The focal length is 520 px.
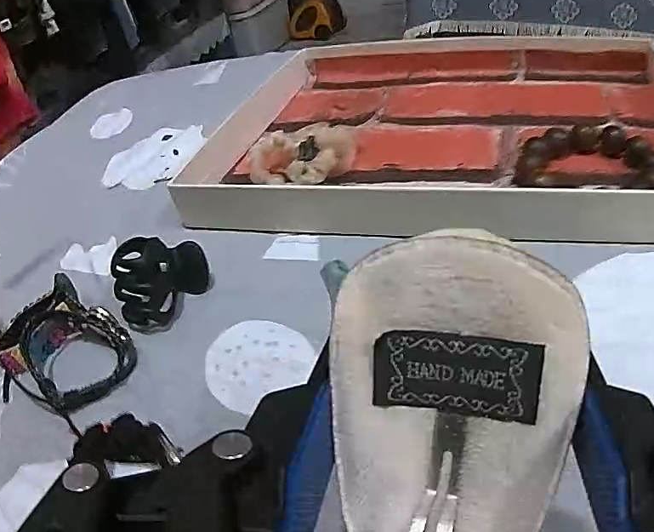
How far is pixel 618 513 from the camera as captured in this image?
62mm

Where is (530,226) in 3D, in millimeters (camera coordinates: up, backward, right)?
(20, -256, 104)

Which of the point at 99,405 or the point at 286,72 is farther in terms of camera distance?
the point at 286,72

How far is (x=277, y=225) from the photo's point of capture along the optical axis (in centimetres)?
31.8

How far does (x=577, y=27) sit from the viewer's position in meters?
1.26

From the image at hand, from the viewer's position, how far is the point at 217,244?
328 mm

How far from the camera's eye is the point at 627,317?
0.680 feet

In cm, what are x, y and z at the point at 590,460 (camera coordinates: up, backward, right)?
(-3.6, -8.0, 4.4)

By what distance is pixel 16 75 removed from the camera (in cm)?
122.3

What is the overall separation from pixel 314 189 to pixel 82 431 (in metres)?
0.18

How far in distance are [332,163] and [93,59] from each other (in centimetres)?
169.0

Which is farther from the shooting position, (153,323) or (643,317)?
(153,323)

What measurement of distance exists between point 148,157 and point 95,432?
29.1 centimetres

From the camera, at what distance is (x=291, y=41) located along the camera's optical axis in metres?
3.06

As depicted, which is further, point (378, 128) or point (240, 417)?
point (378, 128)

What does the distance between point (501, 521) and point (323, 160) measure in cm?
26.1

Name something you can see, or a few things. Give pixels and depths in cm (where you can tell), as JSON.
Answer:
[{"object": "cream felt hair clip", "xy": [459, 443], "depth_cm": 9.8}, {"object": "cream scrunchie", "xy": [302, 157], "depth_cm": 34.3}, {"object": "jewelry tray", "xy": [451, 221]}, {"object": "brown bead bracelet", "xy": [599, 153]}]

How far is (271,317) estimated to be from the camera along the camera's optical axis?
0.27m
